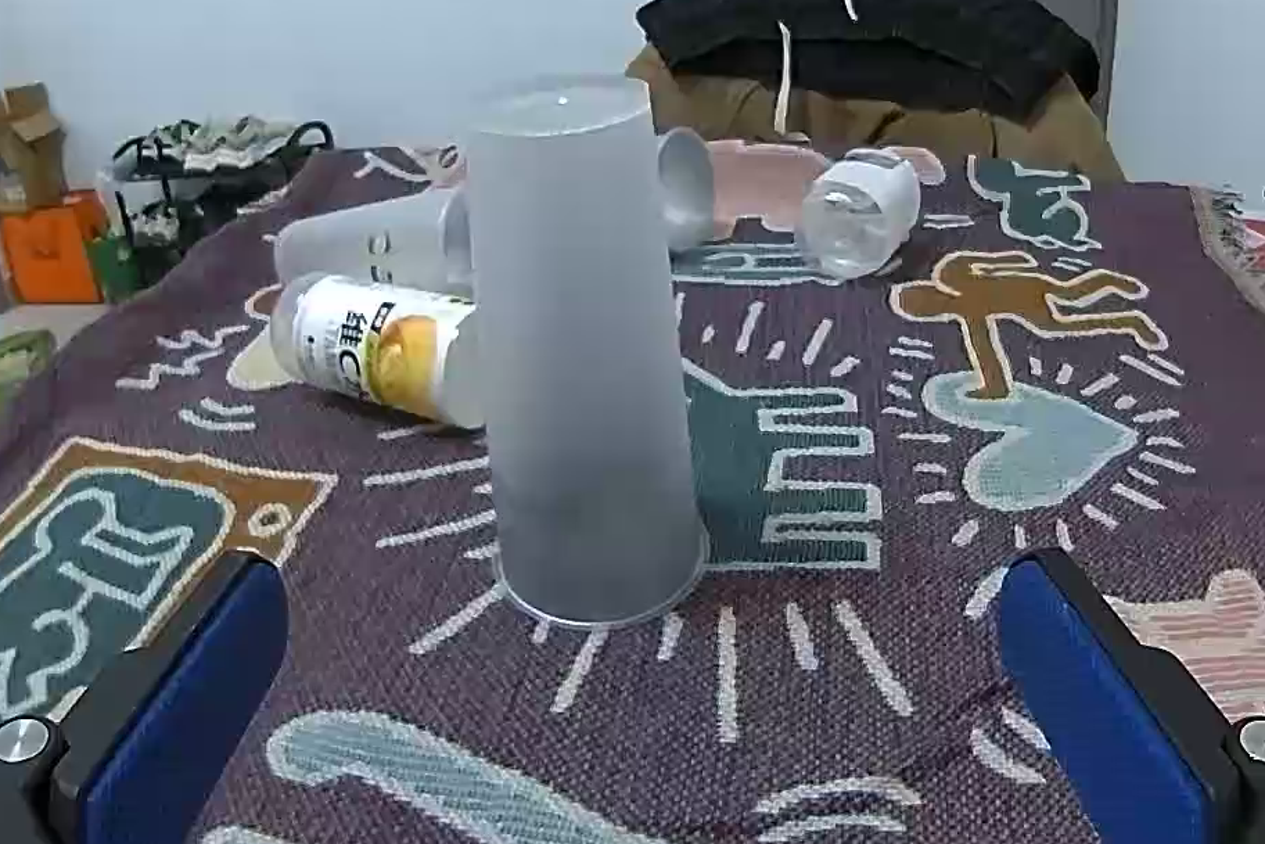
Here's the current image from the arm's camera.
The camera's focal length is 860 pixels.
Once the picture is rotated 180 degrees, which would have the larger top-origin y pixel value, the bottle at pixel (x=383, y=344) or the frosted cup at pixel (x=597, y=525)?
the bottle

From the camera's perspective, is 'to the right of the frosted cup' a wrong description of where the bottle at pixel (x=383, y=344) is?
yes

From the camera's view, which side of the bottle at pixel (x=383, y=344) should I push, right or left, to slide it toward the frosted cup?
left

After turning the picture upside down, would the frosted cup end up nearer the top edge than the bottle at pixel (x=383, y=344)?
yes

